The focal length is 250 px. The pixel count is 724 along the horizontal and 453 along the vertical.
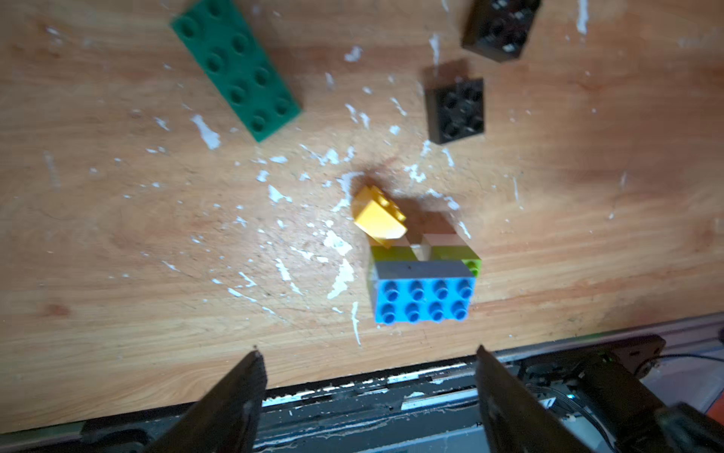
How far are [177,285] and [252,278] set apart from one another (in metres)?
0.055

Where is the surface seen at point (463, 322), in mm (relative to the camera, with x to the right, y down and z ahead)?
(98, 97, 258)

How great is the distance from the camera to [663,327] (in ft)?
1.045

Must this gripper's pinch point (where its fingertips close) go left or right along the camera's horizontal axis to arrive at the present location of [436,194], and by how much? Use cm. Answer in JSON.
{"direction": "right", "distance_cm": 5.5}

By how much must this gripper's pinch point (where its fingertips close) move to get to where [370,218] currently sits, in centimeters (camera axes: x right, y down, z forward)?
(0.3, -5.1, 6.9)

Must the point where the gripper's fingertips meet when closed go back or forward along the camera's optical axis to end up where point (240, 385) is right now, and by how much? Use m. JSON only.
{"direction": "back", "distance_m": 0.017}

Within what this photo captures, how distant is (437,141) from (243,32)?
0.405ft

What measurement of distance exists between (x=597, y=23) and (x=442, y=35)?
0.357 ft

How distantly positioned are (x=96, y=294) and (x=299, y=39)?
0.224 m

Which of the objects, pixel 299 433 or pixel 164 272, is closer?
pixel 164 272

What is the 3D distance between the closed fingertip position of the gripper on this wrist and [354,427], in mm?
270

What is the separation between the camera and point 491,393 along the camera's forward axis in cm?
8.1

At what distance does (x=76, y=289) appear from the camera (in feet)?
0.604

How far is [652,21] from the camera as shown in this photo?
175 mm

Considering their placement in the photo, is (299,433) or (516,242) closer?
(516,242)

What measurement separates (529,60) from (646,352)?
0.383 meters

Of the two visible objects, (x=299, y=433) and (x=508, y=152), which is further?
(x=299, y=433)

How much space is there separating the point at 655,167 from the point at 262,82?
32.3 centimetres

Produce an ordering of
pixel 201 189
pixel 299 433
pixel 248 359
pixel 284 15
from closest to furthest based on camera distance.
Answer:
pixel 248 359 < pixel 284 15 < pixel 201 189 < pixel 299 433

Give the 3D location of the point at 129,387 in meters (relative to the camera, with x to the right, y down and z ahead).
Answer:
(-0.209, 0.138, 0.224)

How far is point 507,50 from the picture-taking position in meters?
0.151

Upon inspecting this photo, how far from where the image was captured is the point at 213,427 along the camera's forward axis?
0.065 meters

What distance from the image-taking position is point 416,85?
0.553ft

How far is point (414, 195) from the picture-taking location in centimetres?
19.7

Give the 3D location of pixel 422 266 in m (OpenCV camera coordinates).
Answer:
(0.036, 0.028, 0.166)

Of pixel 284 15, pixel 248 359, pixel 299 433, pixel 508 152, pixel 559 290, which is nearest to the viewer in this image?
pixel 248 359

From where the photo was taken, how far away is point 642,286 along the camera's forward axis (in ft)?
0.924
